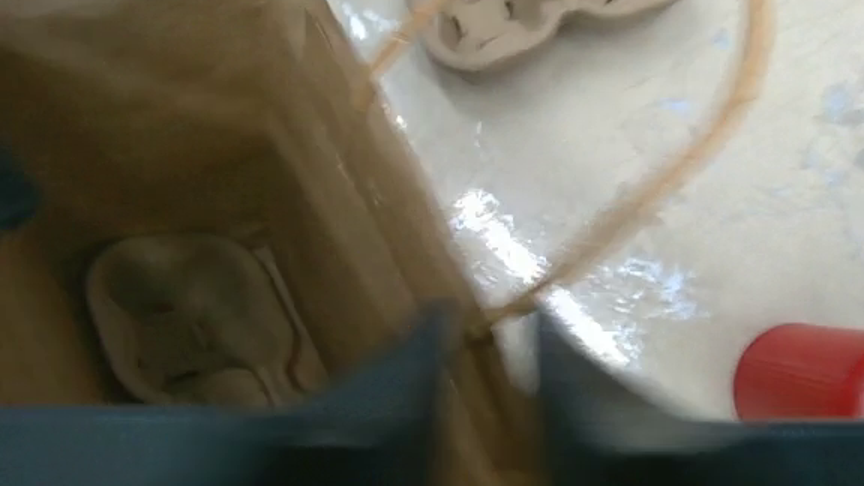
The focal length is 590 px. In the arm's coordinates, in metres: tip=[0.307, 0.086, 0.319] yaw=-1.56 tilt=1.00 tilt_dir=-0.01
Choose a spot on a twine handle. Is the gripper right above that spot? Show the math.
Twine handle: at (618, 221)
Going straight down, the gripper lands at: (472, 309)
Offset right in the image: about 0.117 m
Offset up in the image: about 0.071 m
Image right, in the arm's axes = (cos(yaw), sin(yaw)) = (cos(-1.56), sin(-1.56)) = (0.011, -1.000)
Image up, in the arm's axes = (-sin(yaw), cos(yaw)) = (1.000, 0.011)
Move = offset right * image right + offset up * image up = 0.117 * (0.011, -1.000) + 0.071 * (1.000, 0.011) = (0.072, -0.116) m
Target = tip + move = (0.307, 0.086) + (0.072, -0.116) = (0.379, -0.030) m
Distance to move = sqrt(0.072^2 + (-0.116)^2) = 0.137 m
Lined up (within 0.02 m)? 0.137 >= 0.02, so no
